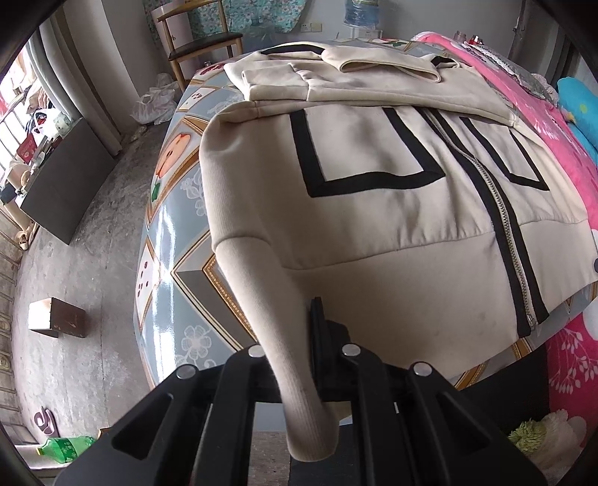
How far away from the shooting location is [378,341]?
116 millimetres

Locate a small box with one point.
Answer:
(56, 317)

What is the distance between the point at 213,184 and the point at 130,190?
3.501 feet

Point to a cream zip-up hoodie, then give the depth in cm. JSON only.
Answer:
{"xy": [374, 209], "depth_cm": 14.8}

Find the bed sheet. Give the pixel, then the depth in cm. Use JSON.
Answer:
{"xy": [164, 239], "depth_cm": 16.8}

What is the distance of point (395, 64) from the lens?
23.8 centimetres

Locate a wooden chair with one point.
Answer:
(197, 44)

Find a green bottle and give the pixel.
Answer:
[63,446]

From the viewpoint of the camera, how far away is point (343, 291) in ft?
0.427

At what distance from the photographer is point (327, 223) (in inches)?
5.90

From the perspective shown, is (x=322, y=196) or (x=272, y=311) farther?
(x=322, y=196)

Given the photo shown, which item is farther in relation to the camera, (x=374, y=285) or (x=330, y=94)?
(x=330, y=94)

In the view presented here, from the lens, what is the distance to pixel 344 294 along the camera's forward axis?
0.130 meters

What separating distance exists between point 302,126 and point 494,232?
0.198m

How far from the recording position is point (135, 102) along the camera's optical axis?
0.937 metres

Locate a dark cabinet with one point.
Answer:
(63, 180)

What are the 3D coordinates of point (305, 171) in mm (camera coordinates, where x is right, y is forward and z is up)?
(5, 174, 64)

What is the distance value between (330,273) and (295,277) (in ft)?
0.070

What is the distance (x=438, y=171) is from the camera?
0.158 meters

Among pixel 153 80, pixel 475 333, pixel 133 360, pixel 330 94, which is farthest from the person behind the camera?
pixel 153 80

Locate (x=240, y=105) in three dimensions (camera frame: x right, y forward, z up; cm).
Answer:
(-5.9, 19.3, 14.7)

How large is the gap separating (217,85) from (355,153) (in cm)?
28.1

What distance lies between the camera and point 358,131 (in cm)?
18.9
